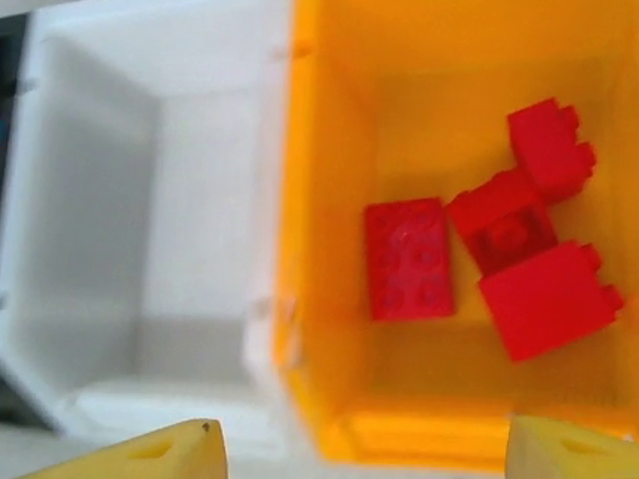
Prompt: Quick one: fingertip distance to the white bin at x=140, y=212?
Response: Looks like 23 centimetres.

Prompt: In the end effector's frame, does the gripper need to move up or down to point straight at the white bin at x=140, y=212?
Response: You'd move down.

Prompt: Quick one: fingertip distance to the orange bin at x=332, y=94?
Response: Looks like 15 centimetres.

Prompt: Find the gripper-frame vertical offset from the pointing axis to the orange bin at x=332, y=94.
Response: Shift 2 centimetres up.

